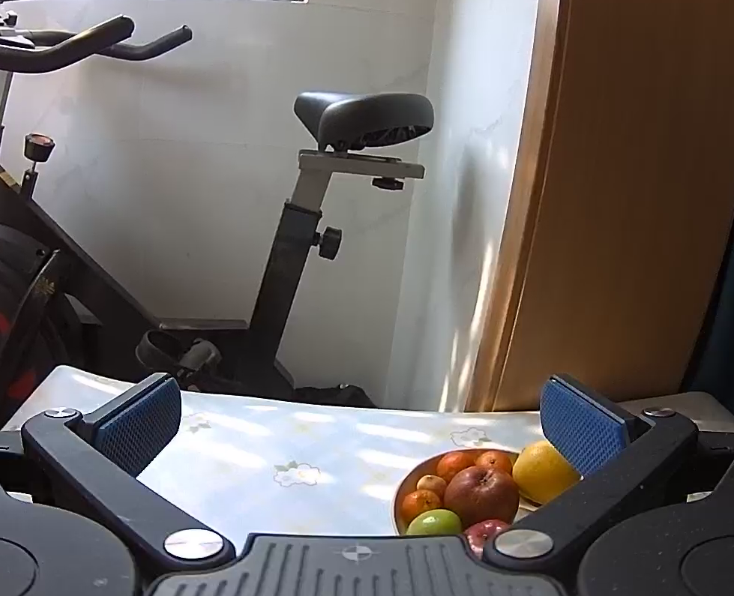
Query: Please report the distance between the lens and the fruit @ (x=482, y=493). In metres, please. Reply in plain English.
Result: 0.457 metres or so.
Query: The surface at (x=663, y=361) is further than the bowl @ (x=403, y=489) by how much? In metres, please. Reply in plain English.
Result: Around 0.219 metres, I think.
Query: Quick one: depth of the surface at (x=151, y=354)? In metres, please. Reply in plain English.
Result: Looks like 0.755 metres.
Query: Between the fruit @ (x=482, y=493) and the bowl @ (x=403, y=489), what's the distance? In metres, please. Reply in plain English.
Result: ~0.079 metres
